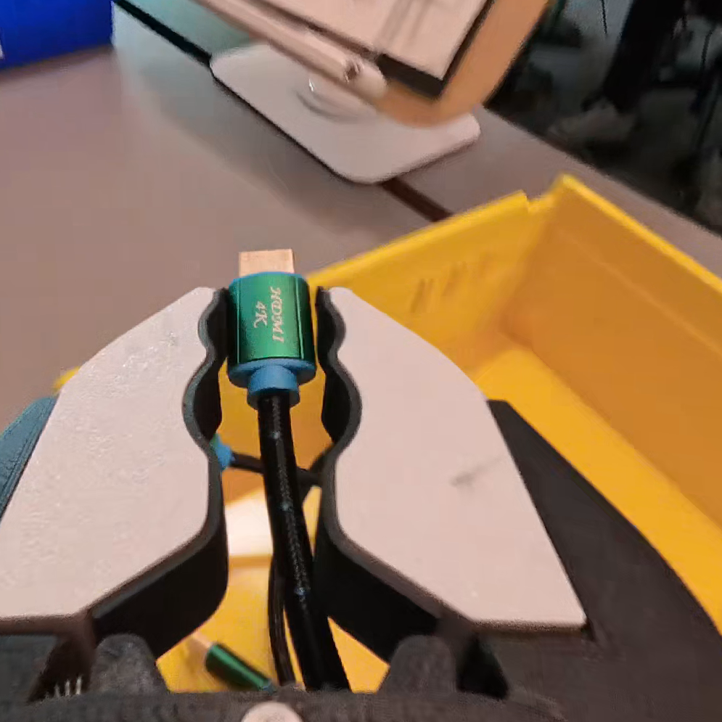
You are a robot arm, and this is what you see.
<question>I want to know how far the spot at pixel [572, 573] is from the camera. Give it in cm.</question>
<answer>7.4 cm</answer>
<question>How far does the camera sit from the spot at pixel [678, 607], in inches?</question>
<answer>2.8 in</answer>
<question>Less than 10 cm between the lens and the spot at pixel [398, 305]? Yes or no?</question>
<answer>No</answer>
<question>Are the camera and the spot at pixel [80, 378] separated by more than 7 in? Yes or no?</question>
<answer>No</answer>
